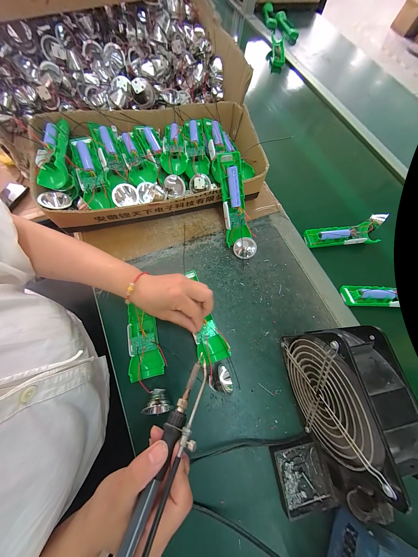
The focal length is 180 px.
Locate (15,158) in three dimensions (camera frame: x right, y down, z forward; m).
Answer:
(-0.363, -0.226, 0.340)

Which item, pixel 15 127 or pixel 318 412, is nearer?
pixel 318 412

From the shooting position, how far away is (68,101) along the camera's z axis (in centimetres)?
36.1

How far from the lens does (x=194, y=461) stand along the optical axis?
252mm

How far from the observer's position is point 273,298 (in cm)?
34.7

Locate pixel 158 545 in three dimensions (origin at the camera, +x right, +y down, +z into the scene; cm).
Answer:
(-4.1, 21.5, 14.6)

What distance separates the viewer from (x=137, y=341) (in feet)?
0.936

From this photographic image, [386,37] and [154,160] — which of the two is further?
[386,37]

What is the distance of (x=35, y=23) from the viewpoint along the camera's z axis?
0.308 m

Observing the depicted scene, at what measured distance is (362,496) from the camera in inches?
7.91

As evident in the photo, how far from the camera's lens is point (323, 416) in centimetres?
22.5

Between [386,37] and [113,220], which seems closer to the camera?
[113,220]

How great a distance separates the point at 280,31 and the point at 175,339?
3.450 ft

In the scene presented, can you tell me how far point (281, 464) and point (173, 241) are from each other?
0.394 m

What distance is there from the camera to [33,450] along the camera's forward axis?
15.9 cm

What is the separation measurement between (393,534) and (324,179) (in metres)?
0.760

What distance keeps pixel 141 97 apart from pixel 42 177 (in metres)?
0.254

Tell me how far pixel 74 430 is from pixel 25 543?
0.232ft

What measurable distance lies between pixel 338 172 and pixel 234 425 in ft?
2.376

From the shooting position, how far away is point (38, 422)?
0.167 meters

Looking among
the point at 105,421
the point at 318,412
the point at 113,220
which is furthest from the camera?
the point at 113,220

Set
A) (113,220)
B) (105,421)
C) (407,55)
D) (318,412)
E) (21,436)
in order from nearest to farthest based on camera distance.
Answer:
(21,436)
(318,412)
(105,421)
(113,220)
(407,55)

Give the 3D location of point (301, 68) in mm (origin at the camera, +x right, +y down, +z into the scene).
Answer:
(297, -677, 586)
